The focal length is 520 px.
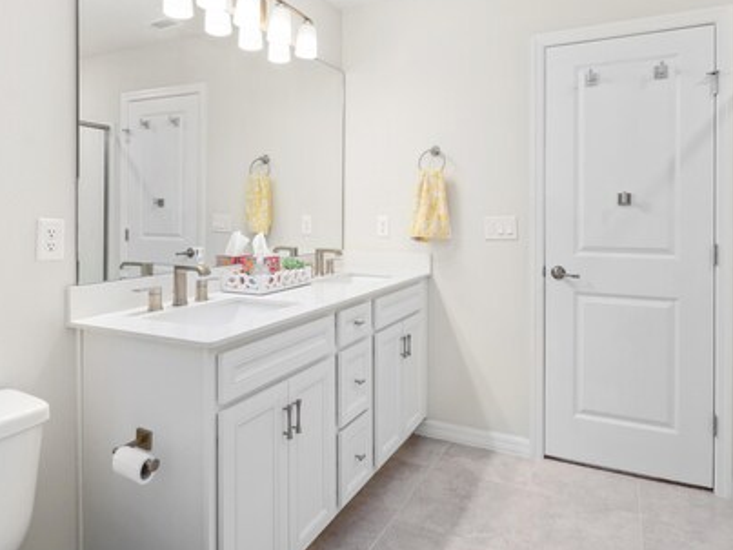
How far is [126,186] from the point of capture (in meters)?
1.77

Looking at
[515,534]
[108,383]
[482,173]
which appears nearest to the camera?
[108,383]

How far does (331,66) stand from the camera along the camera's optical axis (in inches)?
108

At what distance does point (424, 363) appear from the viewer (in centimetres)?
269

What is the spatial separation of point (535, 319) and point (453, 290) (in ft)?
1.42

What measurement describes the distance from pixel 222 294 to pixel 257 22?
3.75 ft

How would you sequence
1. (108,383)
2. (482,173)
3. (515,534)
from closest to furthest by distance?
(108,383) < (515,534) < (482,173)

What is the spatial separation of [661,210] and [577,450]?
117cm

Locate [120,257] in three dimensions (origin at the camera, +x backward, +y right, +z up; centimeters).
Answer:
(-176, -80, 6)

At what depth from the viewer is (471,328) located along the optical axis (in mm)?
2634

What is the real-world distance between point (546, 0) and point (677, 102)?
0.78 m

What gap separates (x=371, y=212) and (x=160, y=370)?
1.61m

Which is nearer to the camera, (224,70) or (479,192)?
(224,70)

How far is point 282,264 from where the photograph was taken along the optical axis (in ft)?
7.78

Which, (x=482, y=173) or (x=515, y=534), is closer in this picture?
(x=515, y=534)

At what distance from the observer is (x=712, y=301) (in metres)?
2.12

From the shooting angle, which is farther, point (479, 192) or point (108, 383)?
point (479, 192)

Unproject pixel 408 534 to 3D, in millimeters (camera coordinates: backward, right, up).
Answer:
(-2001, 162, -948)

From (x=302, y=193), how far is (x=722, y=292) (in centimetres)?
194

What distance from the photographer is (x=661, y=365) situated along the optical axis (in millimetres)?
2241

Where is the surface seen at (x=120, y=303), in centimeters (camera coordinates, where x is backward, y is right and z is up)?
(-176, -79, -8)

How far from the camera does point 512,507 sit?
2.16 m

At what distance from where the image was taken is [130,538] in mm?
1535
